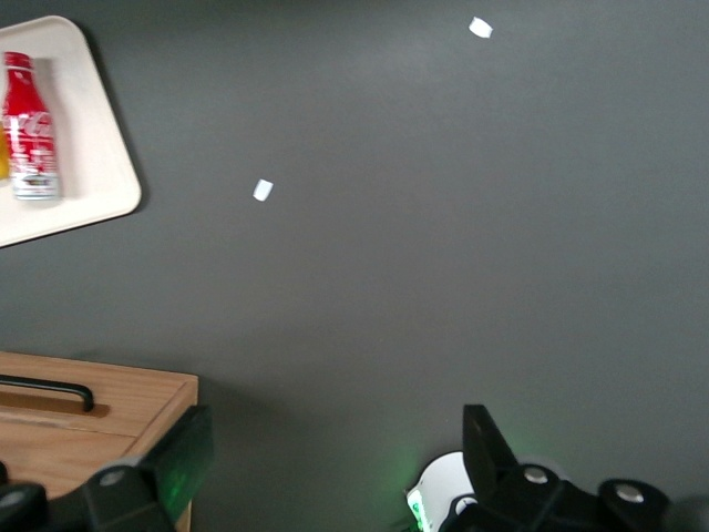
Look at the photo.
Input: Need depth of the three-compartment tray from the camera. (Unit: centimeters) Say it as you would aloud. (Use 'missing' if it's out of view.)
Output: missing
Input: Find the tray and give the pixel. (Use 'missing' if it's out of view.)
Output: 94,166
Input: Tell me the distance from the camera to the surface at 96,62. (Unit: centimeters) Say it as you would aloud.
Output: Fifty-eight centimetres
